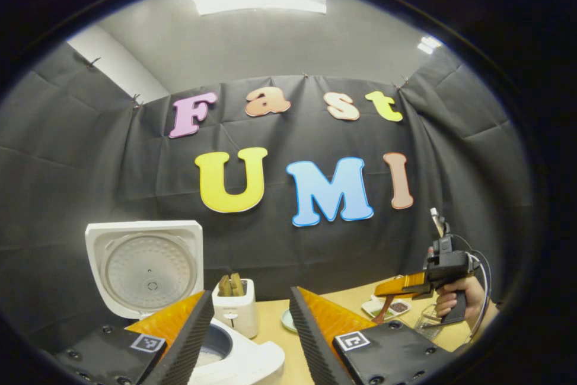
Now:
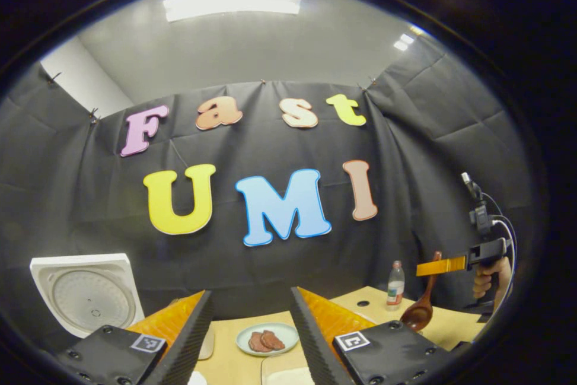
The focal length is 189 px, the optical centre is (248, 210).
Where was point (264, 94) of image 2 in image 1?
[308, 87]
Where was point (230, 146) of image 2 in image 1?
[280, 133]
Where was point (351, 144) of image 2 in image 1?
[390, 138]
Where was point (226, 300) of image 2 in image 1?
[269, 280]
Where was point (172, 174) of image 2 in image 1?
[225, 155]
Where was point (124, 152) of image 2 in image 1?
[172, 134]
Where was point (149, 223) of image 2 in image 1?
[199, 201]
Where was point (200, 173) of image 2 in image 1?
[252, 155]
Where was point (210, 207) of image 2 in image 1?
[262, 187]
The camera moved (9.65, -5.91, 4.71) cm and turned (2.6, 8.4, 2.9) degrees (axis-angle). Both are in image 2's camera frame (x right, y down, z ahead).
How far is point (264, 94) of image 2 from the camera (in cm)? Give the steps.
Same point in image 1: (308, 87)
Lens distortion: too large to triangulate
Depth by eye ≈ 89.9 cm
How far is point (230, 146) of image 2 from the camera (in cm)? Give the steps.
Same point in image 1: (280, 133)
Lens distortion: too large to triangulate
Depth by eye ≈ 83.9 cm
